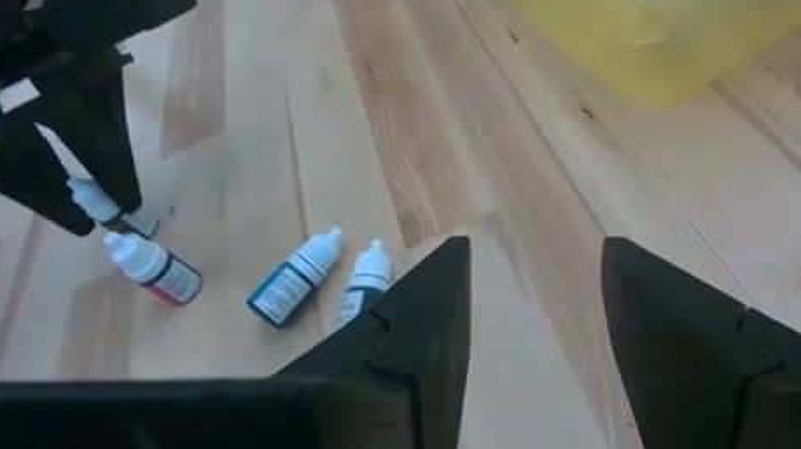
**Question:** To push the white cap near column 140, row 255 aside, should the gripper travel along the left or right part of the frame? Return JSON.
**Answer:** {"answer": "left"}

**Question:** Suppose the camera faces due south. Is the white cap near column 140, row 255 on the east or west side of the small whitish food coloring bottle near column 369, row 280? Return JSON.
**Answer:** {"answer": "east"}

